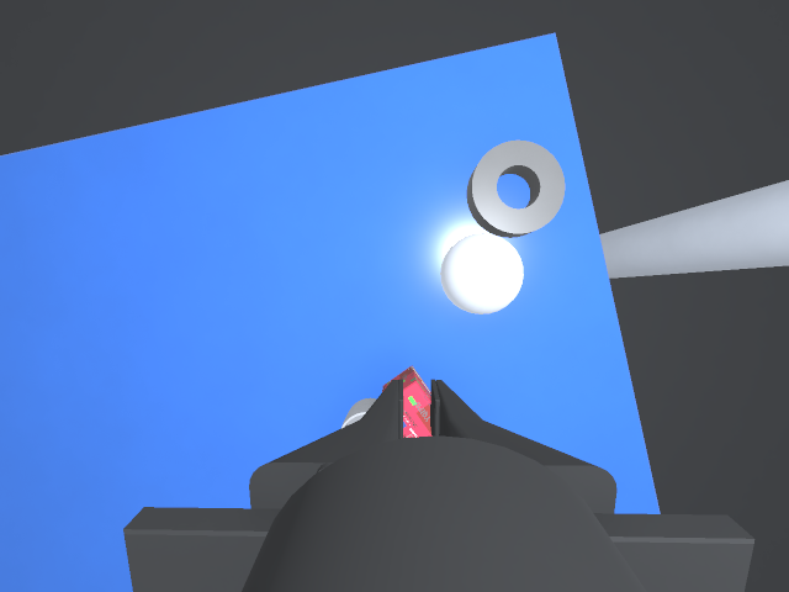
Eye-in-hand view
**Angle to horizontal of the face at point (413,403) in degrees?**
0

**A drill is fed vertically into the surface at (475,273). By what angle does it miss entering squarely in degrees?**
21

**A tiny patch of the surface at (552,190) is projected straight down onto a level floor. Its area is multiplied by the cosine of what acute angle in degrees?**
0

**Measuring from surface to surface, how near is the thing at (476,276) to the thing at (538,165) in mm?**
10

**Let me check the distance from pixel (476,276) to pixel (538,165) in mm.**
105

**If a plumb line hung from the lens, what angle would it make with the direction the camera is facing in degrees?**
0

